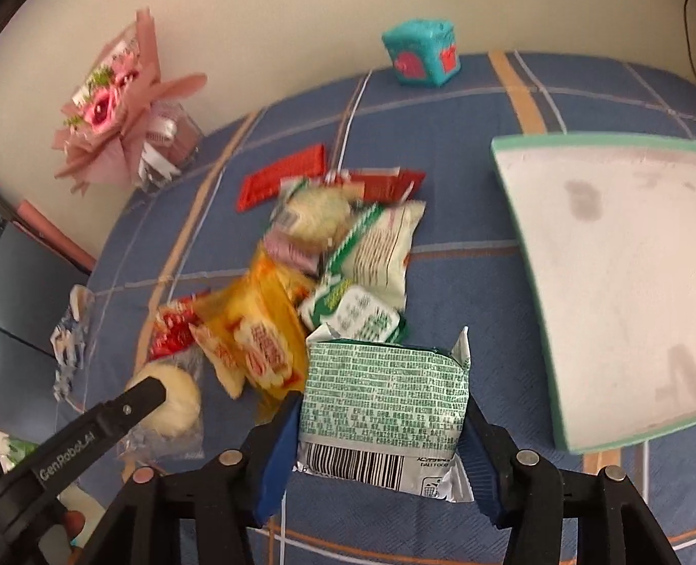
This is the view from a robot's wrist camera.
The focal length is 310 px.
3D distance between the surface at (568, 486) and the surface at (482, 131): 30.3 centimeters.
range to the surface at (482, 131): 26.4 centimeters.
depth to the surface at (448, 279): 20.8 centimeters.
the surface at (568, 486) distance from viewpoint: 5.5 centimeters.
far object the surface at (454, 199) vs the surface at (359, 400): The surface at (454, 199).
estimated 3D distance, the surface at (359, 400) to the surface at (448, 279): 13.4 centimeters.
